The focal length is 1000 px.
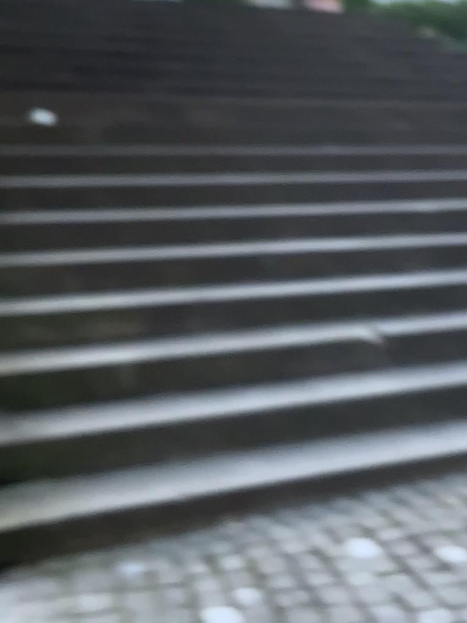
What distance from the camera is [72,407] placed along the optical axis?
3566 millimetres

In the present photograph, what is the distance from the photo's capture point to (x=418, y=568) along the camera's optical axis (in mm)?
2885

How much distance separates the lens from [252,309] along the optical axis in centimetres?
431

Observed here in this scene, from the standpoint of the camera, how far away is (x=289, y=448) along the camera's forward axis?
139 inches

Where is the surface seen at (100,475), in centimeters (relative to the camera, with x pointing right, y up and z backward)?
(-43, -53, -330)

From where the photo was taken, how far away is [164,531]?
3161 mm

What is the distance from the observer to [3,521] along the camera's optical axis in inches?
120

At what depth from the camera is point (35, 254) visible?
4.37 meters

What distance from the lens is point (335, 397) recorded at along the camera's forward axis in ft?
12.8

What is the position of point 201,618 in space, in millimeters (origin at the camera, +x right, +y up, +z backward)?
(-81, -799, -2635)

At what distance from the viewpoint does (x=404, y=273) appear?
4.87m
